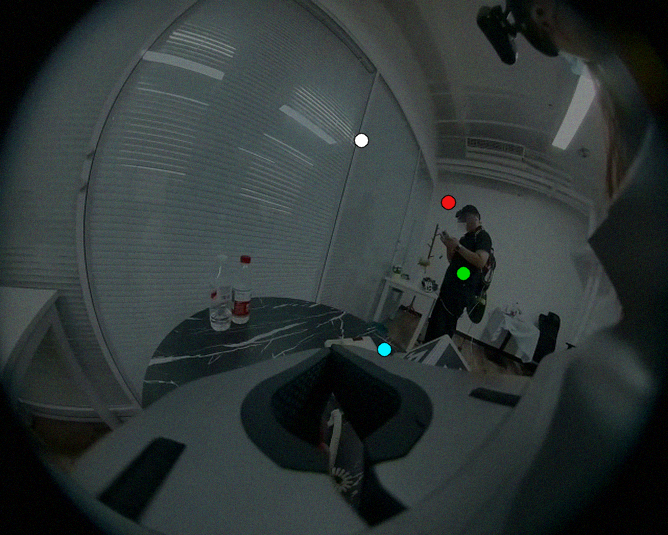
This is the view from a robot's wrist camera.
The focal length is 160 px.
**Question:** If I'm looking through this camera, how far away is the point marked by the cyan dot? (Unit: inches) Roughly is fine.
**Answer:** 21 in

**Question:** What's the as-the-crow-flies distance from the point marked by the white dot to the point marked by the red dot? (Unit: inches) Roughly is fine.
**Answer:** 92 in

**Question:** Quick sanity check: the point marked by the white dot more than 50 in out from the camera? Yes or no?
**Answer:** no

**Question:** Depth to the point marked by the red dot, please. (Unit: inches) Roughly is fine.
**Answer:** 88 in

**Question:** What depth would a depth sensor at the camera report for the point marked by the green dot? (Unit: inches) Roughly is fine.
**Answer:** 47 in

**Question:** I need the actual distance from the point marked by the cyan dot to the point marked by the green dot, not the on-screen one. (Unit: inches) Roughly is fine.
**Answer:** 48 in

